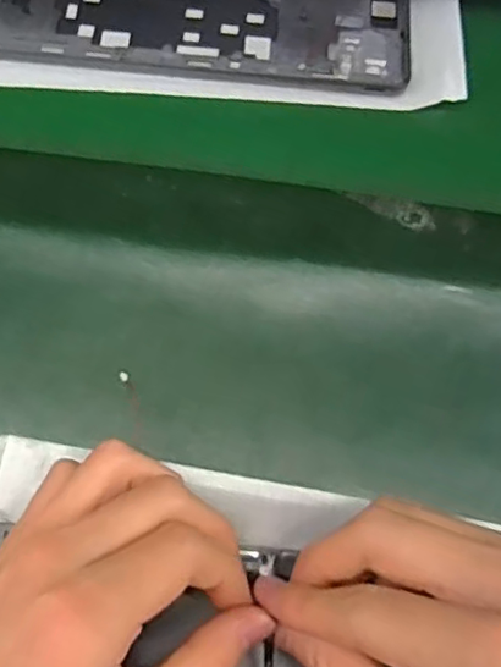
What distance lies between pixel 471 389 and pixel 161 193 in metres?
0.17

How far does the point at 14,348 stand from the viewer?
304 mm

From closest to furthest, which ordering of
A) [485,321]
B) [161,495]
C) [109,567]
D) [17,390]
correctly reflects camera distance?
[109,567] → [161,495] → [17,390] → [485,321]

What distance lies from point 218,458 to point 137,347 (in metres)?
0.06

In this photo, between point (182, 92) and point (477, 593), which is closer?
point (477, 593)

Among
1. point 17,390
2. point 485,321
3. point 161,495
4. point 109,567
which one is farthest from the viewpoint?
point 485,321

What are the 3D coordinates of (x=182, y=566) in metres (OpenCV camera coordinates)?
(-0.023, 0.075, 0.236)

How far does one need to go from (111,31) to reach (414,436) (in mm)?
259

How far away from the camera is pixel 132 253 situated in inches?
12.68

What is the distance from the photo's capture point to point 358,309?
0.33 meters

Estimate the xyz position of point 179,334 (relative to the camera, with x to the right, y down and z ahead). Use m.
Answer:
(-0.033, 0.000, 0.316)

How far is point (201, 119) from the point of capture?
0.35m

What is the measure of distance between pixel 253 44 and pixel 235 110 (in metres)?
0.04

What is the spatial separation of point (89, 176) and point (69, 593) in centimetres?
19.7

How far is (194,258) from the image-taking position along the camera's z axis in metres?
0.33

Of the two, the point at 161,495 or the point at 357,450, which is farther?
the point at 357,450

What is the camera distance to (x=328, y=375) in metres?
0.32

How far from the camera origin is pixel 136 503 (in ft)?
0.81

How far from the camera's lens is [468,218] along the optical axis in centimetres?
34.4

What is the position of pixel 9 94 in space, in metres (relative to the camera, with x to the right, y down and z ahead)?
(-0.127, -0.126, 0.348)

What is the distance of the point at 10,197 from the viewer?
0.32 meters

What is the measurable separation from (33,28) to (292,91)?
0.478 feet

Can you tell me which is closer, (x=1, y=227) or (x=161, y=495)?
(x=161, y=495)
